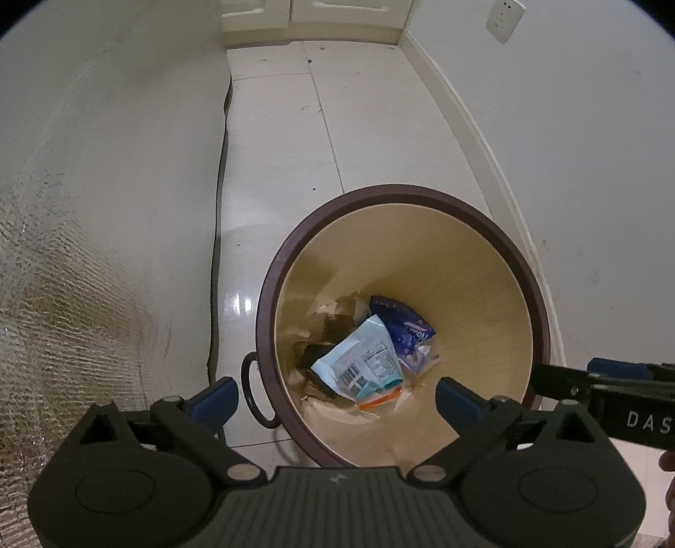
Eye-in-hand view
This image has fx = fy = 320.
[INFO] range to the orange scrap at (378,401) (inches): 16.0
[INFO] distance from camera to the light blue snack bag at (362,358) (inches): 15.5
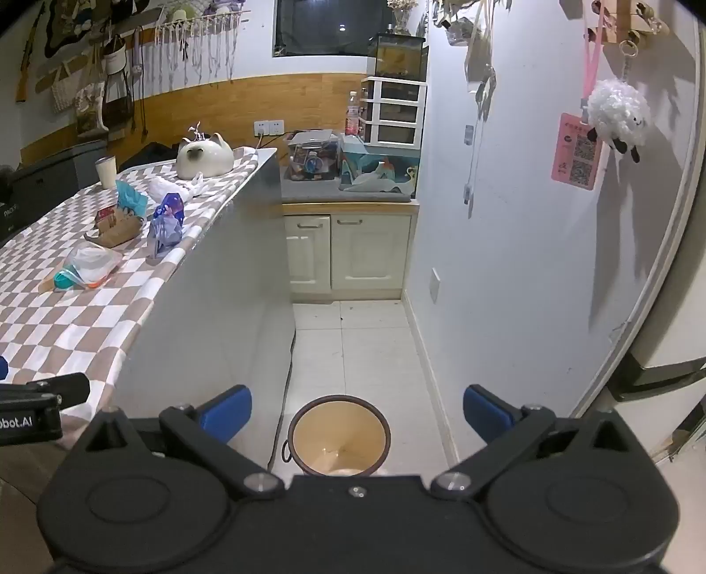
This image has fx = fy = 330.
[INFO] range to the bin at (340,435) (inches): 35.5
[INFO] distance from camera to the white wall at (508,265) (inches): 25.2
